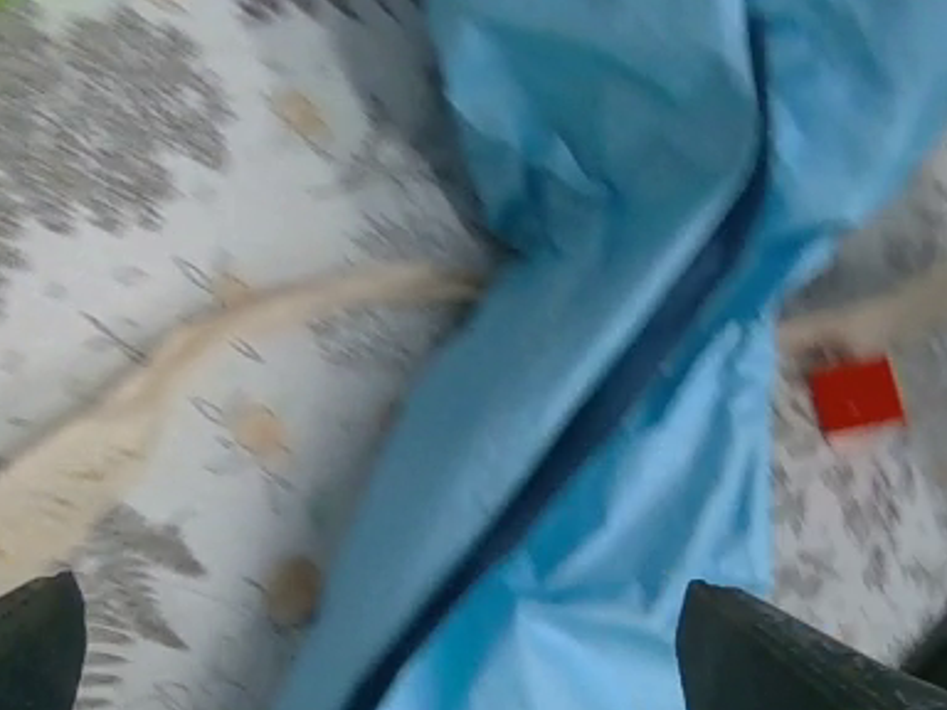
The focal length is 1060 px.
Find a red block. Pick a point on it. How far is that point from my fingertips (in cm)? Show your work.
Where the fingertips would meet: pixel (379, 611), depth ≈ 14.9 cm
Red block: pixel (856, 403), depth ≈ 38.2 cm
Ahead = object depth - fingertip depth = 38.2 - 14.9 = 23.3 cm
Right of the fingertips ≈ 16.9 cm
Down from the fingertips ≈ -4.6 cm
Straight-line distance = √(ahead² + right² + down²) = √(23.3² + 16.9² + (-4.6)²) = 29.1 cm
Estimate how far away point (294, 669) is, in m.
0.253
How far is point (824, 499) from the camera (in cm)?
39.0
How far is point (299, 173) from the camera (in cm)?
29.9
